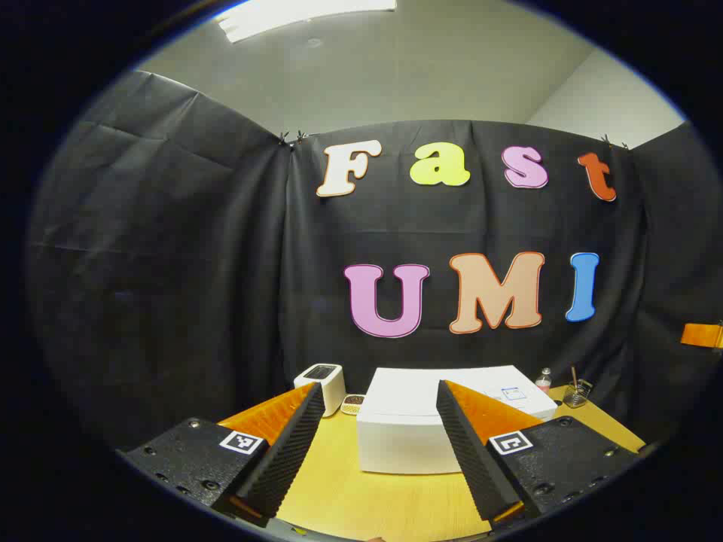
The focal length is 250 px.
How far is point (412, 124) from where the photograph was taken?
2.949ft

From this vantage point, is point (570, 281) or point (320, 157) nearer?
point (570, 281)

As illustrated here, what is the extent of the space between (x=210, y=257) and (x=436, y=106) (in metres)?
1.311

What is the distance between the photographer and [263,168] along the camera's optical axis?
0.922m

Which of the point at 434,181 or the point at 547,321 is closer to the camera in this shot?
the point at 547,321

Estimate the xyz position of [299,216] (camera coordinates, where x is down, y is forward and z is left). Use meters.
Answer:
(-0.267, 0.991, 0.270)

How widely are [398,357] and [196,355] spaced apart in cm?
67.9

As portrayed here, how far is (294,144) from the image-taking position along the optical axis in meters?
1.124

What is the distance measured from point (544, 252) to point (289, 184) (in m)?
1.131

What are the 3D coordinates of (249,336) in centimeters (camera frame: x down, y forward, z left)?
(27.0, 78.5, 41.4)

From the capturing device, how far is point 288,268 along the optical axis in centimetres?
96.4

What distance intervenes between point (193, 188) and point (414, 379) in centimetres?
90.8

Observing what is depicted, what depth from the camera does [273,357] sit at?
2.897 ft

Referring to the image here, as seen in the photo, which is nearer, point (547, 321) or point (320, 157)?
point (547, 321)

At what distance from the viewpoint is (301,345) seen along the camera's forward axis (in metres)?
0.924

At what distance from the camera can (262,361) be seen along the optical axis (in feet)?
2.690

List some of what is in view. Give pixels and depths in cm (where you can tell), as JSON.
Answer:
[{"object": "white microwave oven", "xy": [425, 421], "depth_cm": 33.8}, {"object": "wooden desk", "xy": [380, 500]}, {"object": "little bottle", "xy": [544, 378], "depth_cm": 60.5}, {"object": "small white box-shaped machine", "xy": [334, 393], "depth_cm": 72.7}, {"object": "glass jar", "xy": [578, 392]}]

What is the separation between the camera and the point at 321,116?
1.062 m
